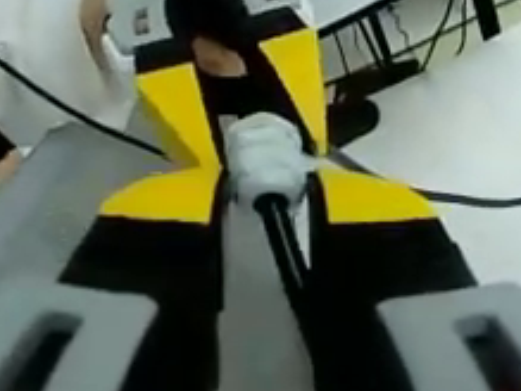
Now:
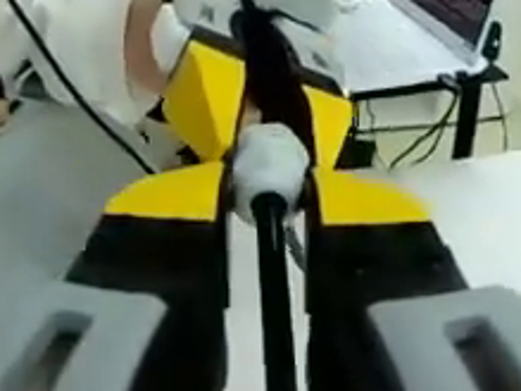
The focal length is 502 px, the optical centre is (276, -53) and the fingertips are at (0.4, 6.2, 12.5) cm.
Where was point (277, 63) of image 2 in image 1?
[228, 28]
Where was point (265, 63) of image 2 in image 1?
[216, 32]
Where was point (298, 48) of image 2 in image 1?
out of view
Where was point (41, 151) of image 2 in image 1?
[62, 174]
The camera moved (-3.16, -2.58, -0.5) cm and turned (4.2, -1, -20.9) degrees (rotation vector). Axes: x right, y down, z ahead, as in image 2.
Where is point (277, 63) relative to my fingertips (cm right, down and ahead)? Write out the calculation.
Match in image 1: (228, 28)
Lens distortion: small
Without the rotation = (228, 28) rotated by (-4.2, 1, 20.9) degrees = (203, 44)
Disparity in x = 203 - 277 = -74 px
Pixels from centre = 203 - 276 = -73 px
Depth = (focal length × move right - pixels from centre × move ahead) / disparity = (502 × (-3.16) - (-73) × (-0.5)) / (-74) = (-1586.32 - 36.5) / (-74) = -1622.82 / (-74) = 21.9 cm
Right of the camera = (x - centre x) × depth / focal length = (277 - 276) × 21.9 / 502 = 0.0 cm
Down from the camera = (y - centre y) × depth / focal length = (63 - (-53)) × 21.9 / 502 = 5.1 cm
From the fingertips = (right, down, depth) - fingertips = (0.0, 5.1, 21.9) - (0.4, 6.2, 12.5) = (-0.4, -1.1, 9.4) cm
Between the fingers? no
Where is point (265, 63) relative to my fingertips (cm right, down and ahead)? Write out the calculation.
Match in image 1: (216, 32)
Lens distortion: small
Without the rotation = (216, 32) rotated by (-4.2, 1, 20.9) degrees = (191, 43)
Disparity in x = 191 - 265 = -74 px
Pixels from centre = 191 - 276 = -85 px
Depth = (focal length × move right - pixels from centre × move ahead) / disparity = (502 × (-3.16) - (-85) × (-0.5)) / (-74) = (-1586.32 - 42.5) / (-74) = -1628.82 / (-74) = 22.0 cm
Right of the camera = (x - centre x) × depth / focal length = (265 - 276) × 22.0 / 502 = -0.5 cm
Down from the camera = (y - centre y) × depth / focal length = (63 - (-53)) × 22.0 / 502 = 5.1 cm
From the fingertips = (right, down, depth) - fingertips = (-0.5, 5.1, 22.0) - (0.4, 6.2, 12.5) = (-0.9, -1.1, 9.5) cm
Between the fingers? no
